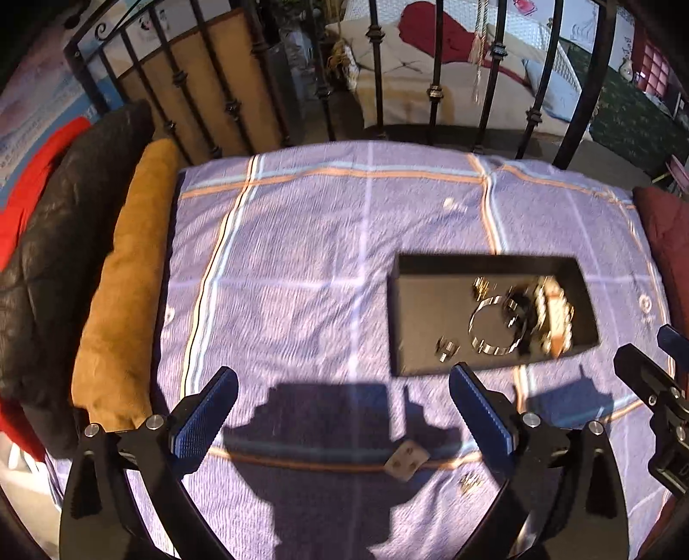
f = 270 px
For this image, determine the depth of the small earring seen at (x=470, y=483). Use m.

0.151 metres

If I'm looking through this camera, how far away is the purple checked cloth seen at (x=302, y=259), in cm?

25.8 centimetres

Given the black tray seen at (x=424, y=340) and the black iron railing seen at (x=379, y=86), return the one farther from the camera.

the black iron railing

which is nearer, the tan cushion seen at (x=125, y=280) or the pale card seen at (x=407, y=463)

the pale card

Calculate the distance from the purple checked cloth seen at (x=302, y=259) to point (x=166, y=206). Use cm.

21.2 centimetres

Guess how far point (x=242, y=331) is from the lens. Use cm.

22.8 centimetres

